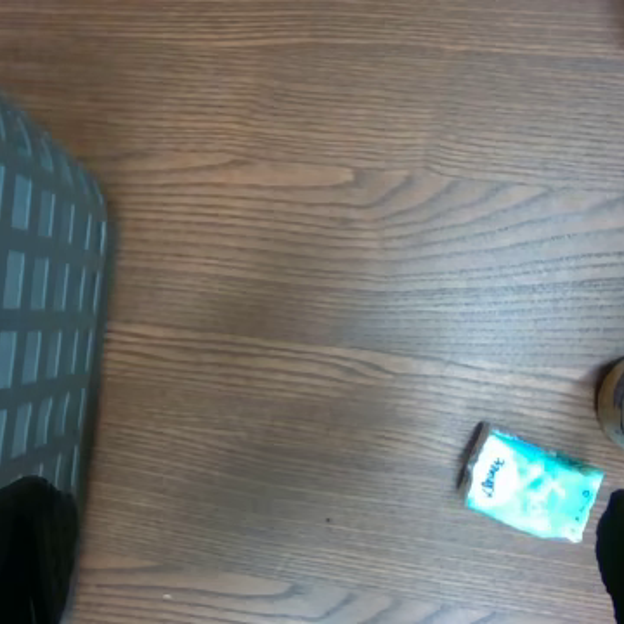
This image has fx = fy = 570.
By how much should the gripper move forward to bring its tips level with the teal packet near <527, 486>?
Approximately 191 mm.
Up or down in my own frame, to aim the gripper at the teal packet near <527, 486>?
Down.
